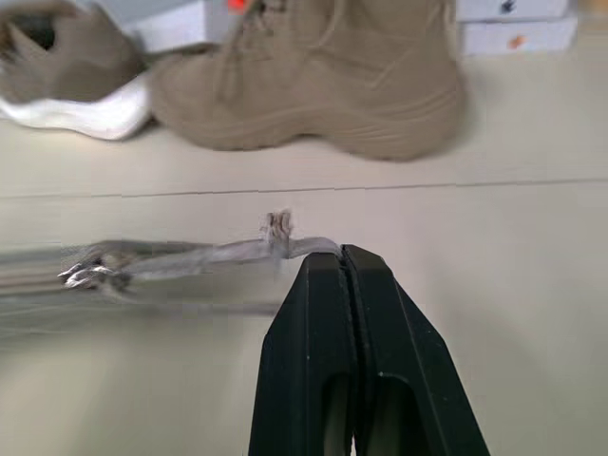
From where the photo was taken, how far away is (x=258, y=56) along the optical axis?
0.264 metres

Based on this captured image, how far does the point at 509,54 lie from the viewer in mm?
380

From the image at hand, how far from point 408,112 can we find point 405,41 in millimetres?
45

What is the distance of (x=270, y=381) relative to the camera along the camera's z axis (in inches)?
2.37

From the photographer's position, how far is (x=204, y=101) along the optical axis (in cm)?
30.3

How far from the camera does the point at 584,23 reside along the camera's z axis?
383mm

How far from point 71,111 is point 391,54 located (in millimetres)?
300

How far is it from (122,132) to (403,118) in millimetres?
261

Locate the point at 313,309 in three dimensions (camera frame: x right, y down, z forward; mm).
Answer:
(3, 15, 68)

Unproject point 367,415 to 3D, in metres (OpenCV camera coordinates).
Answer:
(0.011, 0.031, 0.062)

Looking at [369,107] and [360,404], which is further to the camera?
[369,107]

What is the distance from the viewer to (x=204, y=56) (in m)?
0.312

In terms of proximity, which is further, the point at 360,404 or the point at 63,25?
the point at 63,25

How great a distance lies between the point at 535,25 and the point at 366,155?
24.4 centimetres

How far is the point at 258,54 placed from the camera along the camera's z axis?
0.263 m

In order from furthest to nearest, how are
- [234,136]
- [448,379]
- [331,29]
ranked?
[234,136] → [331,29] → [448,379]

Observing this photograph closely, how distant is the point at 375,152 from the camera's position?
275 millimetres

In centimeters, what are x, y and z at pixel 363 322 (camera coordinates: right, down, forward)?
(1.1, 1.7, 6.5)

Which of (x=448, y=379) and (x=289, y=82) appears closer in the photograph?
(x=448, y=379)

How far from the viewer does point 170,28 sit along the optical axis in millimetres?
334

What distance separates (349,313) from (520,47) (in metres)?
0.423

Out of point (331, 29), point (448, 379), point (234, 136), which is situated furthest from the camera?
point (234, 136)

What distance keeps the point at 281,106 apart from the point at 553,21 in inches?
11.64
